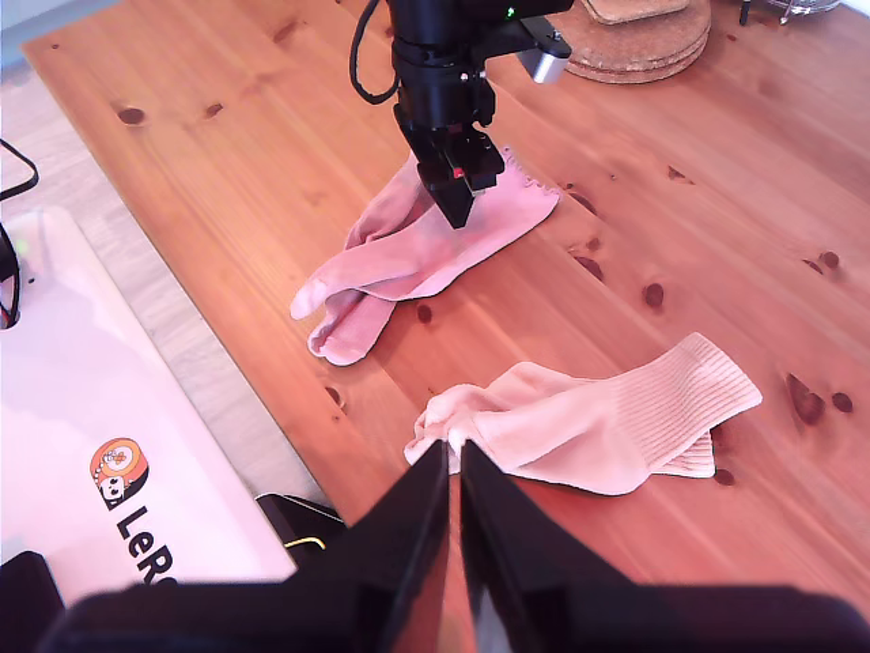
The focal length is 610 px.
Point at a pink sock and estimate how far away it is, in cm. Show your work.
Position in the image: (596, 436)
Endpoints: (407, 456), (761, 396)
Apparent size = √((761 − 407)² + (456 − 396)²) = 359 px
Real size ≈ 23.6 cm
Distance = focal length × real size ÷ apparent size = 610 × 23.6 ÷ 359 = 40.1 cm
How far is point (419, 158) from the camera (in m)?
0.46
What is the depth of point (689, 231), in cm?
52.4
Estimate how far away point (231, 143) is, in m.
0.60
